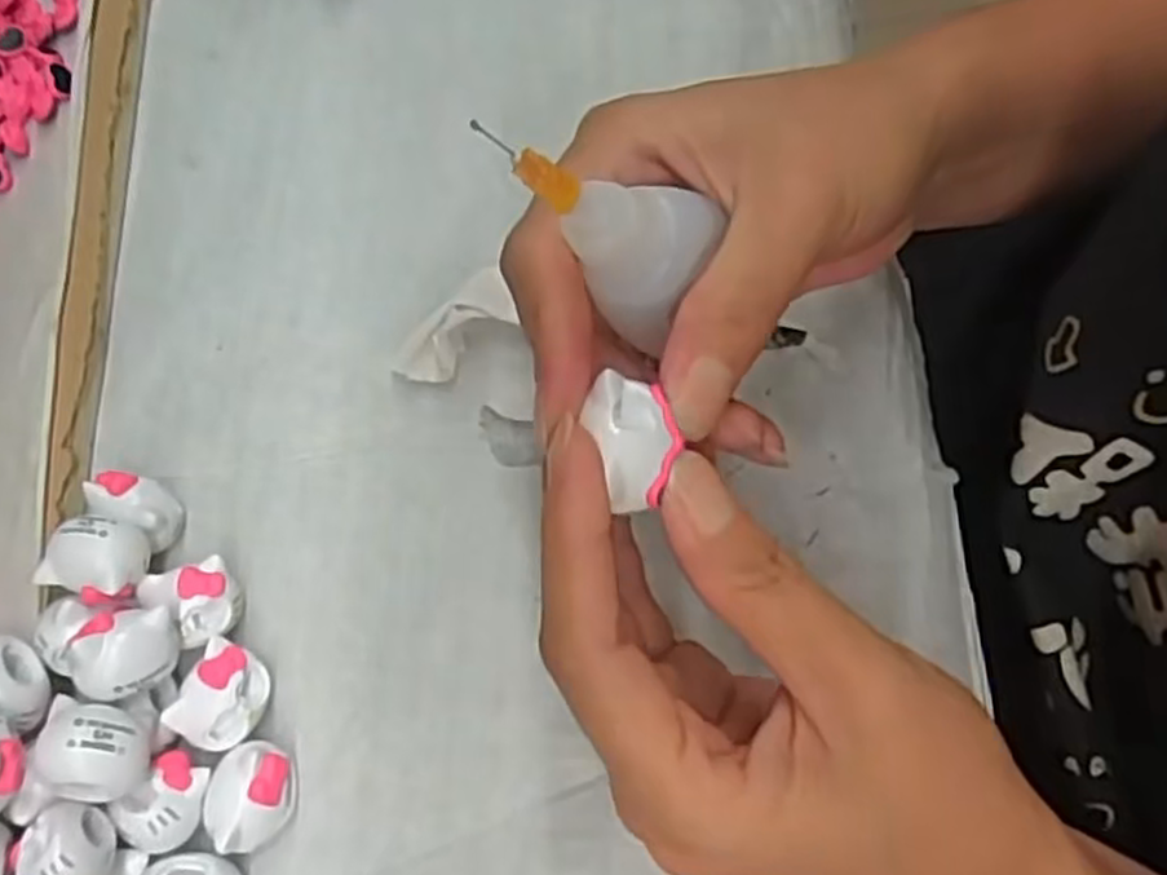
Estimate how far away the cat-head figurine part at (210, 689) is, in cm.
25.1
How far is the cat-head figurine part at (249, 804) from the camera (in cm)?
24.2
